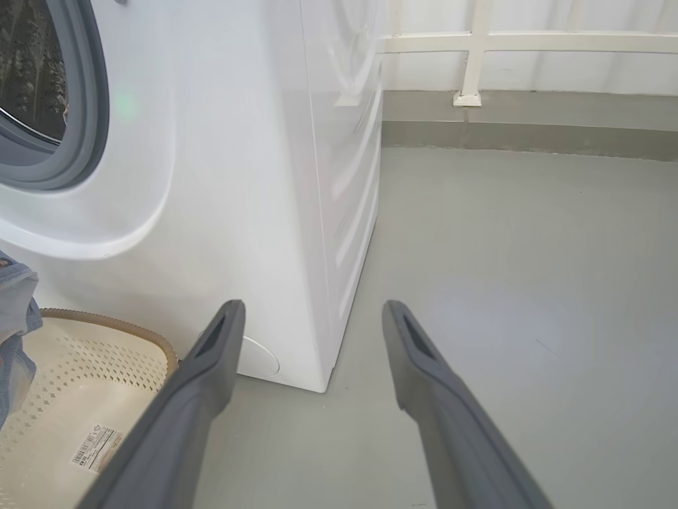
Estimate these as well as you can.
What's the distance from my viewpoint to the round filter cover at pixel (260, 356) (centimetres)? ~38.9 cm
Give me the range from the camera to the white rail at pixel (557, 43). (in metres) ~0.813 m
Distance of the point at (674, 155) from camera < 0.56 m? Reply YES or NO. NO
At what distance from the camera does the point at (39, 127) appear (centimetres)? ~37.0 cm
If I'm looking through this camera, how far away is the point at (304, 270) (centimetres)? ~27.2 cm
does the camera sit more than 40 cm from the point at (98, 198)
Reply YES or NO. NO
